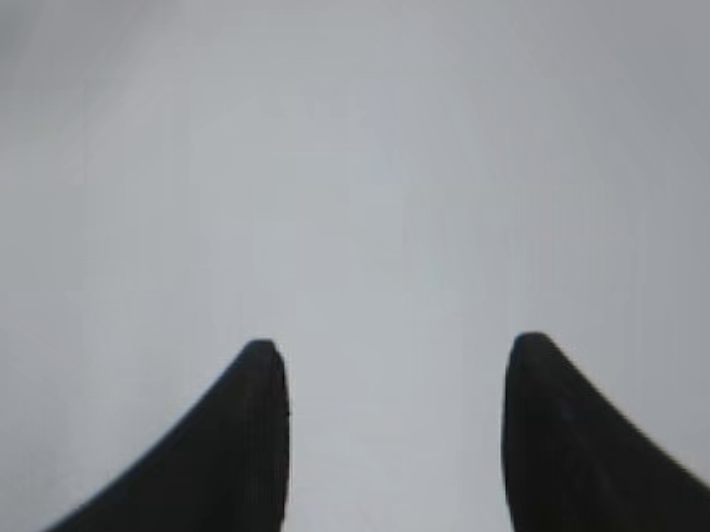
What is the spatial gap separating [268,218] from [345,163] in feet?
0.14

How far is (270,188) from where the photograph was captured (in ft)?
1.18

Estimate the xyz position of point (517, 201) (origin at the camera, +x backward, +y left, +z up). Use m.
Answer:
(-0.349, -0.071, 0.028)

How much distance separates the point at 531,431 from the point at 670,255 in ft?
0.84

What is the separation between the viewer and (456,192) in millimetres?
354

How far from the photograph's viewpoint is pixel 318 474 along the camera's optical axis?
294mm

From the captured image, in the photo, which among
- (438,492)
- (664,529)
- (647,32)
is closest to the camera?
(664,529)

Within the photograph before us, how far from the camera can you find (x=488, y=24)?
0.41 metres

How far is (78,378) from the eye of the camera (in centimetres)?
31.8

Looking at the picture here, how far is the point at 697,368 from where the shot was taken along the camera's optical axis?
0.31 meters

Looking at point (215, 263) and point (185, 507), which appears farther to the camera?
point (215, 263)

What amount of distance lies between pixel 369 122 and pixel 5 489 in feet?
0.68

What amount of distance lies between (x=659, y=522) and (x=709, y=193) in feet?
1.00

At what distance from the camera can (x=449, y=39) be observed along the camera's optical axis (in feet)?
1.32

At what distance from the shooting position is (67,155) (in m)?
0.38

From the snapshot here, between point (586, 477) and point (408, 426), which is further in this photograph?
point (408, 426)

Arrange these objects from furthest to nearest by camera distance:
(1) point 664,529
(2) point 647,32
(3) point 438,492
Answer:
(2) point 647,32 > (3) point 438,492 > (1) point 664,529

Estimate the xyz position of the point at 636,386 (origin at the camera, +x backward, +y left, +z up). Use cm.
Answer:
(-30.4, -10.6, -4.5)

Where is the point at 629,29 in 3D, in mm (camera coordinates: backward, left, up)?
(-399, -137, 119)

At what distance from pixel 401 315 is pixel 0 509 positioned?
15.6cm

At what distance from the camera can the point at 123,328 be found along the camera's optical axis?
1.075 feet
